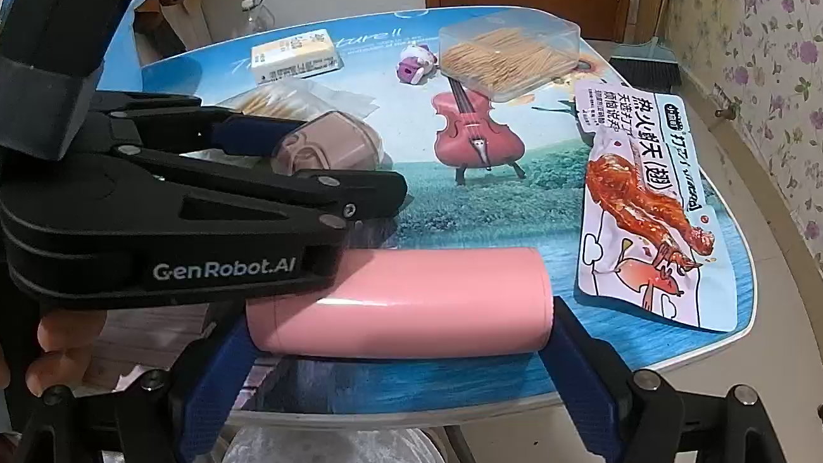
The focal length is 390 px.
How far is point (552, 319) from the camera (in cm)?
9.9
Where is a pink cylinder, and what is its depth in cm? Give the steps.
Position in the image: (391, 302)
Endpoints: (398, 250), (400, 358)
Apparent size = sqrt((400 - 398)^2 + (358 - 250)^2) = 108 px
Actual size: about 3.1 cm
Depth = focal length * actual size / apparent size = 390 * 3.1 / 108 = 11.2 cm
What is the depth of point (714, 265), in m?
0.115
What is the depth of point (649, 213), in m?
0.138
